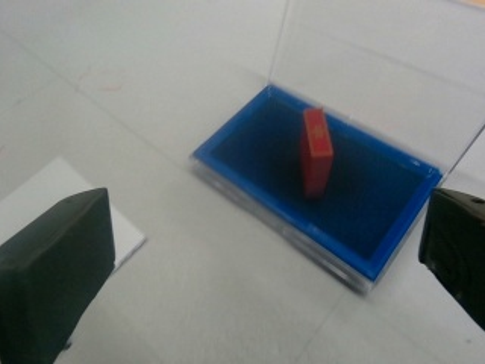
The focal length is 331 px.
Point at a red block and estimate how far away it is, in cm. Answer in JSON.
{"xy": [314, 152], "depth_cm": 16.1}
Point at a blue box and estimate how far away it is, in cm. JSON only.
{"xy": [279, 220], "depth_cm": 19.4}
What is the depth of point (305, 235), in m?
0.19
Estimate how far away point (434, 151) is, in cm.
21.5
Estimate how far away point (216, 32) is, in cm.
31.8
